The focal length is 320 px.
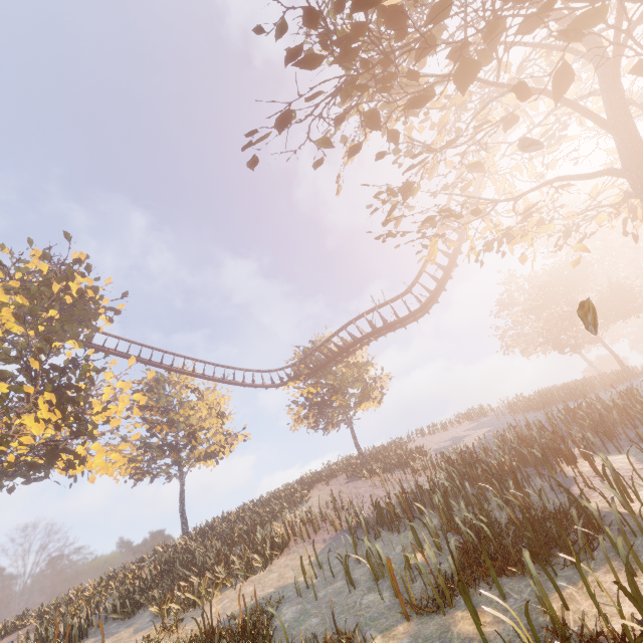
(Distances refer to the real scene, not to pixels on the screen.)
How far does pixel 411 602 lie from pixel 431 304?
16.8 meters

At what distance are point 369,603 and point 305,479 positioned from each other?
72.3ft

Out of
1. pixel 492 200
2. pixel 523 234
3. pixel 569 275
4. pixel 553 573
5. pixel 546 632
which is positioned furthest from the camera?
pixel 569 275

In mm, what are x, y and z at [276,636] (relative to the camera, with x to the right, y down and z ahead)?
(-998, 7030, 7176)

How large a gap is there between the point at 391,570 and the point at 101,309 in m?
24.3

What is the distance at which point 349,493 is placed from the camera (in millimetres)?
19828

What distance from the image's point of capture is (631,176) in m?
5.32

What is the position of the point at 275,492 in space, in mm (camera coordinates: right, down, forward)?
(-4015, 15044, 28234)

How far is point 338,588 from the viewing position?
27.5 ft

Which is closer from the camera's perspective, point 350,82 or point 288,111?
point 350,82

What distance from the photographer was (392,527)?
11055 mm

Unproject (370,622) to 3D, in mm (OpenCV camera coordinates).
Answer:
(949, 5861, 6262)

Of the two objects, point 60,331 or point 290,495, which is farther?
point 290,495

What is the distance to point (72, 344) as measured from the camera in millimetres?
22156

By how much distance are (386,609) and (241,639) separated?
11.7 feet

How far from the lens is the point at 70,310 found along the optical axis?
66.7 feet

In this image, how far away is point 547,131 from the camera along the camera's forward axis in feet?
26.1

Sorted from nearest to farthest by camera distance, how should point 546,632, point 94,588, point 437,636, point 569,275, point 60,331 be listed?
point 546,632, point 437,636, point 60,331, point 94,588, point 569,275

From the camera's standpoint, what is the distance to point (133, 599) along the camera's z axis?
14898 millimetres

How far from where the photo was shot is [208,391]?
29078mm

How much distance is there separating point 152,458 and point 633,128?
1205 inches

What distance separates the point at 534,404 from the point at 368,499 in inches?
676

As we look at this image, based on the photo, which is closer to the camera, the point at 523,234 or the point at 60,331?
the point at 523,234
